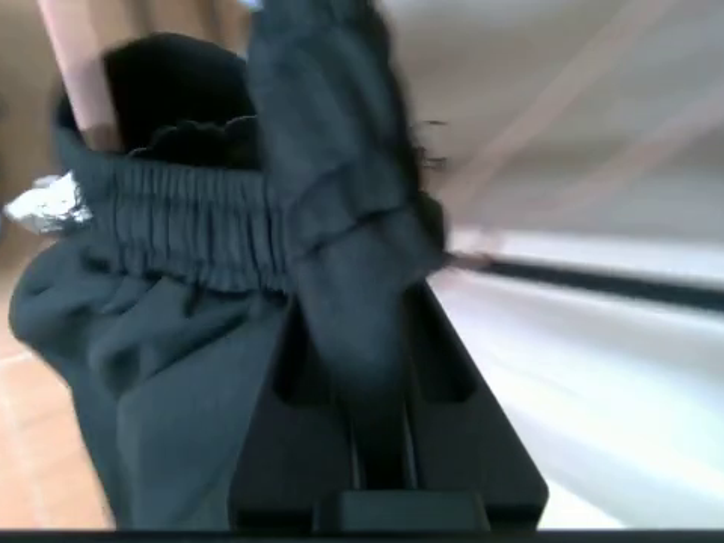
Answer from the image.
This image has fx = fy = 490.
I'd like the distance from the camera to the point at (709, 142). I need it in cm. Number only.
44.8
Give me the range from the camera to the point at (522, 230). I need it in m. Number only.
0.650
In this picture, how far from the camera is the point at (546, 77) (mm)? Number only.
583
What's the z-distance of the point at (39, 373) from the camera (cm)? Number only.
107.4
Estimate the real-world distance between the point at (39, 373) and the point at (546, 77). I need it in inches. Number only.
47.0
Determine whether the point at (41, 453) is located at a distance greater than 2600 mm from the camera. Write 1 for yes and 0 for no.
0
